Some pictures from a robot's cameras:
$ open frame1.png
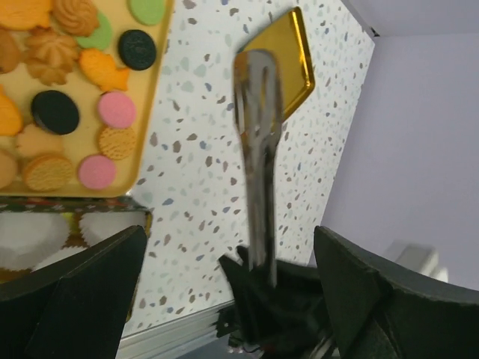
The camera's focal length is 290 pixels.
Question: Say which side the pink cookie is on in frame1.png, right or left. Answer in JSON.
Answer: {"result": "left"}

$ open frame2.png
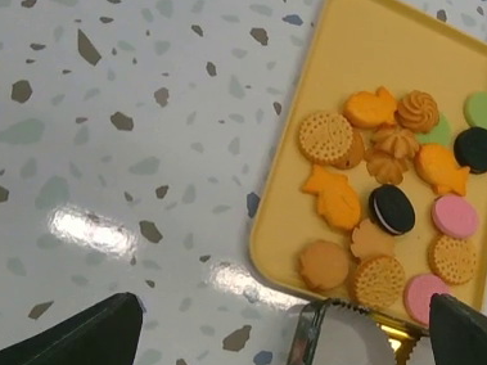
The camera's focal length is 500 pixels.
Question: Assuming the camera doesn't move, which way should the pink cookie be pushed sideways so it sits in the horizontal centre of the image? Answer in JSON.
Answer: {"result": "left"}

